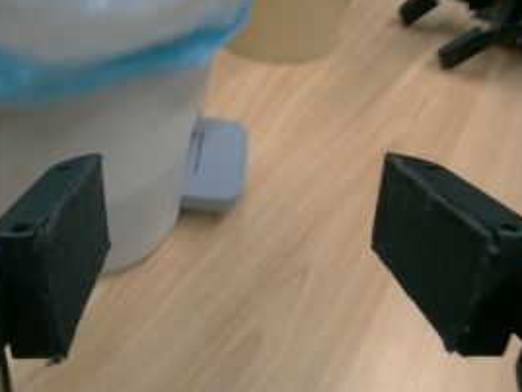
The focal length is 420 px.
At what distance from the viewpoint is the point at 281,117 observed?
33.5 centimetres

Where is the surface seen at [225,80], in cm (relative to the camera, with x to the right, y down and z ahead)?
(-3.1, -9.7, 35.8)

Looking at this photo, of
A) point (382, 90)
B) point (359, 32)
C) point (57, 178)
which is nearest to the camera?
point (57, 178)

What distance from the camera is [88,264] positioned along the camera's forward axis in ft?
0.302

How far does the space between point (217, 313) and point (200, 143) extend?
10.0 centimetres

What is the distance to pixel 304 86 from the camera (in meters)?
0.371

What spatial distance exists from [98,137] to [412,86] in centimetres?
32.8

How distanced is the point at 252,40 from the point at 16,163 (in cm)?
27.5

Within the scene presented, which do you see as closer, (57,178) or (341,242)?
(57,178)

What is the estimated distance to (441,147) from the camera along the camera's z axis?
342 millimetres

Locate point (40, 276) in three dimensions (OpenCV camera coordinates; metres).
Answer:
(-0.039, 0.014, 0.070)

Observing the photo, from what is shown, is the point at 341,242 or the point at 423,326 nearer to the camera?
the point at 423,326

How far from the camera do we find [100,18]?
99 mm

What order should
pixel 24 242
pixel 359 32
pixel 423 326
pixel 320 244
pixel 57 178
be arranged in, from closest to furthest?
pixel 24 242 → pixel 57 178 → pixel 423 326 → pixel 320 244 → pixel 359 32

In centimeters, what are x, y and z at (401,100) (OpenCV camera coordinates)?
(12.0, -8.2, 38.0)

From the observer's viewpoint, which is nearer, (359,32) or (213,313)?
(213,313)

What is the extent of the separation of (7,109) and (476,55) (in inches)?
18.46

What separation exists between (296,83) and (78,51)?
286 millimetres

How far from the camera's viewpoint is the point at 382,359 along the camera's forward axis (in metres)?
0.214

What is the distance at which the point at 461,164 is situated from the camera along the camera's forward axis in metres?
0.330

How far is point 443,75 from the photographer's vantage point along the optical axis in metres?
0.423

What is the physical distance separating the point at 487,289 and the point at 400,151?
10.41 inches

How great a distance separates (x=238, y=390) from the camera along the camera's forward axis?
0.627ft
